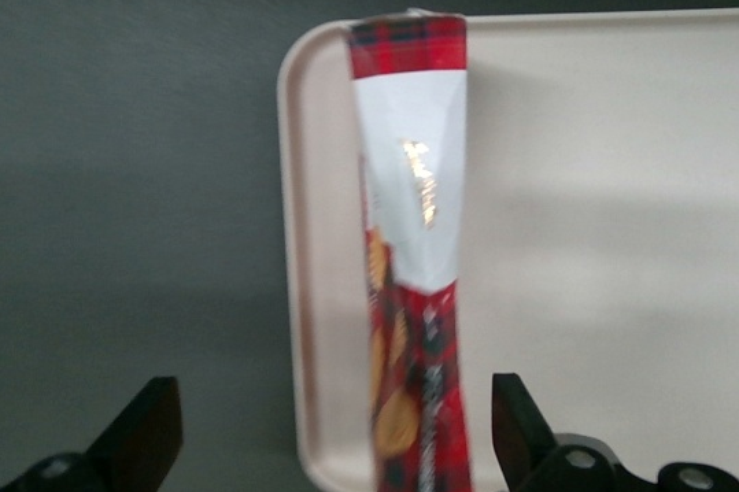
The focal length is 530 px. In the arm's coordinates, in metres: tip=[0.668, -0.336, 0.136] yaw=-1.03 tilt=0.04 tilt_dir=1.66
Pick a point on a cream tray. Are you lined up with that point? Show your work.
Cream tray: at (643, 218)
Spot straight below the gripper: (356, 271)
Offset right in the image: about 0.152 m
Offset up in the image: about 0.029 m
Image right, in the arm's axes = (cos(yaw), sin(yaw)) = (cos(-1.03), sin(-1.03)) = (0.515, -0.857)
Image up, in the arm's axes = (-sin(yaw), cos(yaw)) = (0.857, 0.515)
Move = offset right * image right + offset up * image up = 0.152 * (0.515, -0.857) + 0.029 * (0.857, 0.515) = (0.103, -0.115) m
Goal = tip + move = (0.668, -0.336) + (0.103, -0.115) = (0.771, -0.451) m
Distance to move = sqrt(0.103^2 + (-0.115)^2) = 0.154 m
Lined up (within 0.02 m)? 0.154 >= 0.02, so no
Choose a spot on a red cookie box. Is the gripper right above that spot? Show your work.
Red cookie box: at (413, 287)
Spot straight below the gripper: (356, 271)
Offset right in the image: about 0.024 m
Offset up in the image: about 0.036 m, after correcting for the viewing angle (in raw pixels, the point is below the landing spot)
Image right, in the arm's axes = (cos(yaw), sin(yaw)) = (cos(-1.03), sin(-1.03)) = (0.515, -0.857)
Image up, in the arm's axes = (-sin(yaw), cos(yaw)) = (0.857, 0.515)
Move = offset right * image right + offset up * image up = 0.024 * (0.515, -0.857) + 0.036 * (0.857, 0.515) = (0.043, -0.002) m
Goal = tip + move = (0.668, -0.336) + (0.043, -0.002) = (0.711, -0.338) m
Distance to move = sqrt(0.043^2 + (-0.002)^2) = 0.043 m
Lined up (within 0.02 m)? 0.043 >= 0.02, so no
